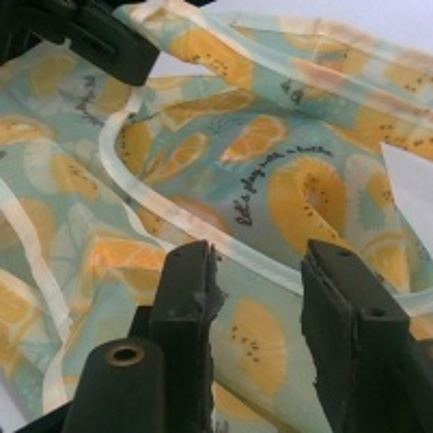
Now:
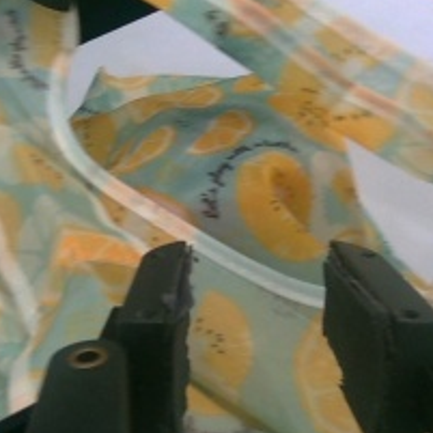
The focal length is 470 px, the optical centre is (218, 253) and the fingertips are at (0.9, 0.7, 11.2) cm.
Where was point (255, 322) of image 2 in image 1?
[290, 329]
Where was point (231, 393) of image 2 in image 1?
[267, 401]
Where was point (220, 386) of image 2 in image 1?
[256, 394]
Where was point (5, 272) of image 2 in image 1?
[38, 278]
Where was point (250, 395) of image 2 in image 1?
[285, 404]
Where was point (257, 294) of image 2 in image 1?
[292, 301]
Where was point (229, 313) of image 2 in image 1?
[264, 321]
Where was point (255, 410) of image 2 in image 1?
[290, 419]
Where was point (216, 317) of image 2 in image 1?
[251, 325]
